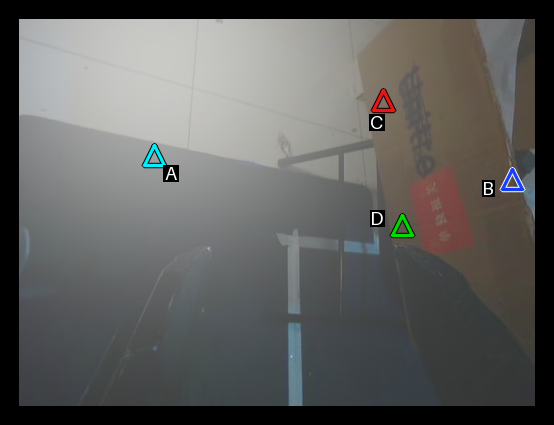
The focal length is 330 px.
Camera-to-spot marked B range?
It's about 337 millimeters away.
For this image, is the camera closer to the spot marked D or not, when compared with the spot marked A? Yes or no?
yes
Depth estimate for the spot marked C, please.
Approximately 504 millimeters.
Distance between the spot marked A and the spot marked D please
Straight line: 601 millimeters.
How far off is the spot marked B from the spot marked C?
Somewhere around 230 millimeters.
